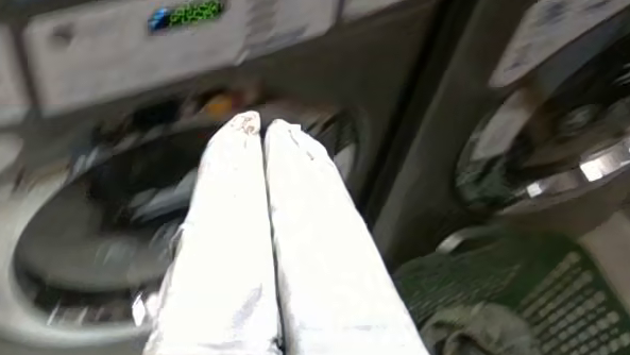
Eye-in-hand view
the point at 75,336 distance from lens:
97.5 centimeters
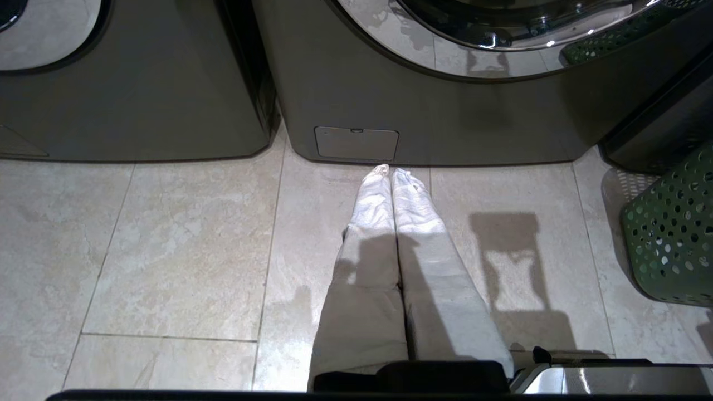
the point at 146,45 distance from lens:
52.7 centimeters
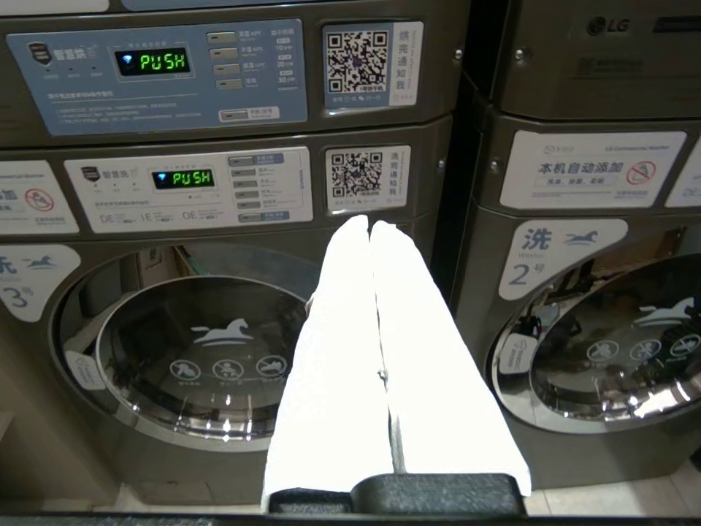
the point at 319,152 distance from lens:
56.1 centimeters
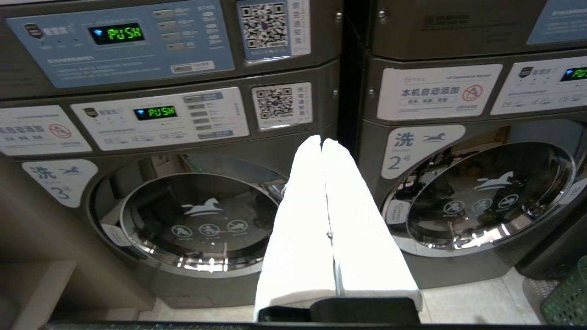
the point at 257,132 distance from lens:
57.5 centimeters
